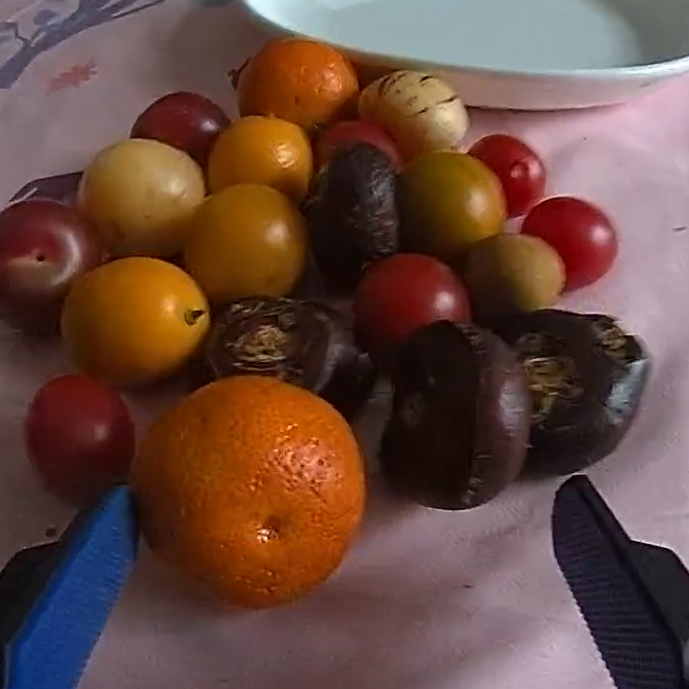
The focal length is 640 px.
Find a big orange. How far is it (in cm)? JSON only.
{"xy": [254, 490], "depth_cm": 11.0}
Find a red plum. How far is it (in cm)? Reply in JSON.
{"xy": [36, 263], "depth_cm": 17.0}
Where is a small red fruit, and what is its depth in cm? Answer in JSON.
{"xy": [79, 433], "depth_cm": 13.8}
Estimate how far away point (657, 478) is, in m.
0.140
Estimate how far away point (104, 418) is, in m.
0.141
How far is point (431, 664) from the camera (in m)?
0.115
